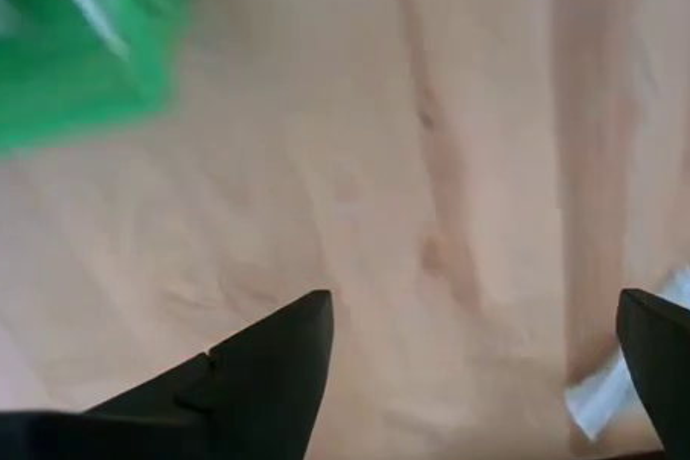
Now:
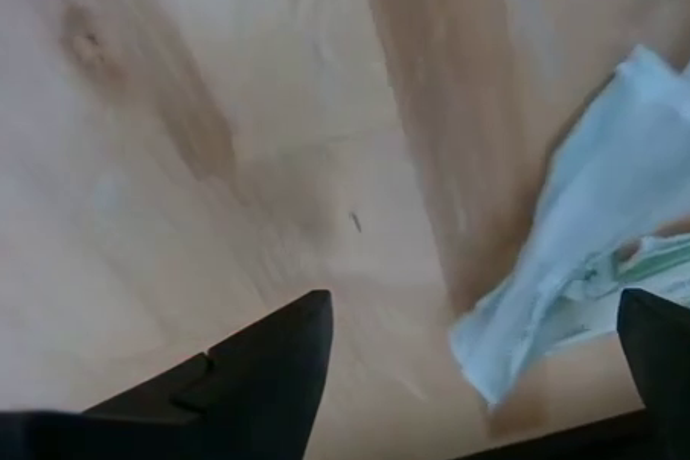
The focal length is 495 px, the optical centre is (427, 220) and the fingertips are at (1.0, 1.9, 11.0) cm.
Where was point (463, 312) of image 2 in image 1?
[574, 384]
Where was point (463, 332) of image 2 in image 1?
[576, 395]
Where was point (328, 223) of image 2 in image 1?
[517, 334]
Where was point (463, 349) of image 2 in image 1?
[575, 405]
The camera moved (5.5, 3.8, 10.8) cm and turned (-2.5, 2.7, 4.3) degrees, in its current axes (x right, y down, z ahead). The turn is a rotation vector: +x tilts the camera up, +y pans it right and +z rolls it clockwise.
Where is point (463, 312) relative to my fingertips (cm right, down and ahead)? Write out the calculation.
In image 1: (574, 384)
Lens distortion: small
Without the rotation = (574, 384) rotated by (2.5, -2.7, -4.3) degrees = (558, 348)
Shift in x = 558 - 463 = 95 px
Pixels from centre = 558 - 427 = 131 px
Depth = (focal length × move right - pixels from centre × move ahead) / shift = (495 × 5.5 - 131 × 10.8) / 95 = (2722.5 - 1414.8) / 95 = 1307.7 / 95 = 13.8 cm
Right of the camera = (x - centre x) × depth / focal length = (463 - 427) × 13.8 / 495 = 1.0 cm
Down from the camera = (y - centre y) × depth / focal length = (312 - 220) × 13.8 / 495 = 2.6 cm
From the fingertips = (right, down, depth) - fingertips = (1.0, 2.6, 13.8) - (1.0, 1.9, 11.0) = (0.0, 0.7, 2.8) cm
Between the fingers? no
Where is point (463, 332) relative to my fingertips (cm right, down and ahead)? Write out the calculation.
In image 1: (576, 395)
Lens distortion: small
Without the rotation = (576, 395) rotated by (2.5, -2.7, -4.3) degrees = (561, 359)
Shift in x = 561 - 463 = 98 px
Pixels from centre = 561 - 427 = 134 px
Depth = (focal length × move right - pixels from centre × move ahead) / shift = (495 × 5.5 - 134 × 10.8) / 98 = (2722.5 - 1447.2) / 98 = 1275.3 / 98 = 13.0 cm
Right of the camera = (x - centre x) × depth / focal length = (463 - 427) × 13.0 / 495 = 0.9 cm
Down from the camera = (y - centre y) × depth / focal length = (332 - 220) × 13.0 / 495 = 2.9 cm
From the fingertips = (right, down, depth) - fingertips = (0.9, 2.9, 13.0) - (1.0, 1.9, 11.0) = (-0.1, 1.0, 2.0) cm
Between the fingers? no
